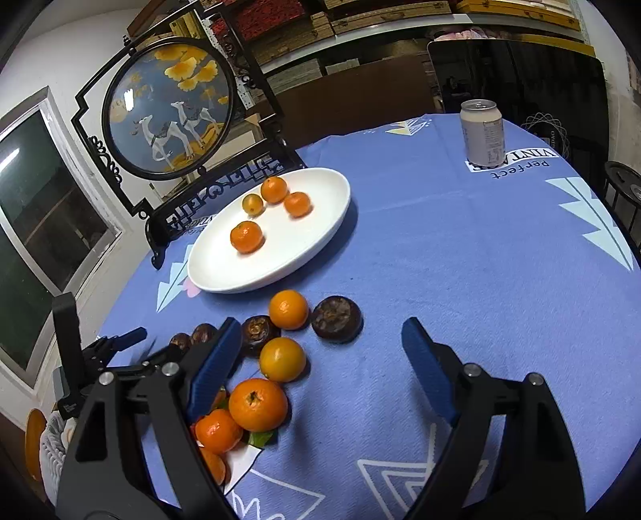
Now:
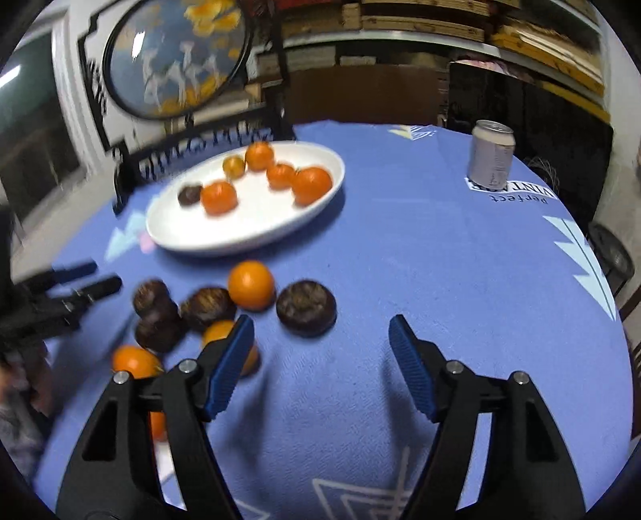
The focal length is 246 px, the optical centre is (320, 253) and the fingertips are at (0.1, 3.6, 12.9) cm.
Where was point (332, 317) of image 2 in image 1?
[359, 323]
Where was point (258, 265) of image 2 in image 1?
[291, 291]
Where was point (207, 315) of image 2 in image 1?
[257, 341]
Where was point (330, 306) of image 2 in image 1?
[355, 315]
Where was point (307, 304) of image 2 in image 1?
[335, 316]
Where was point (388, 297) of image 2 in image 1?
[405, 296]
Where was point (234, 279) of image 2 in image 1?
[273, 307]
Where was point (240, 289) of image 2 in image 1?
[279, 314]
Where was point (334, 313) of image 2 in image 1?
[360, 319]
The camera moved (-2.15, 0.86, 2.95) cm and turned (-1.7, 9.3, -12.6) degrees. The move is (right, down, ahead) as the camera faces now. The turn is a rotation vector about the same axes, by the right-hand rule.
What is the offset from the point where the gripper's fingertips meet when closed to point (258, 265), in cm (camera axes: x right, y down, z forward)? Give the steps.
Same point in image 1: (291, 291)
Lens distortion: too large to triangulate
Depth by eye ≈ 18.0 cm
Right of the camera ≈ -4.7 cm
Down from the camera ≈ 0.9 cm
Offset = (right, down, depth) - fingertips = (-4.7, 0.9, 18.0) - (0.1, 3.6, 12.9) = (-4.8, -2.7, 5.1) cm
Between the fingers? no
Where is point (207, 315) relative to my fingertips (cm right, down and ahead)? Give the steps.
Same point in image 1: (257, 341)
Lens distortion: too large to triangulate
Depth by eye ≈ 16.1 cm
Right of the camera ≈ -8.2 cm
Down from the camera ≈ 4.5 cm
Offset = (right, down, depth) - fingertips = (-8.2, 4.5, 16.1) - (0.1, 3.6, 12.9) = (-8.3, 0.9, 3.2) cm
Between the fingers? no
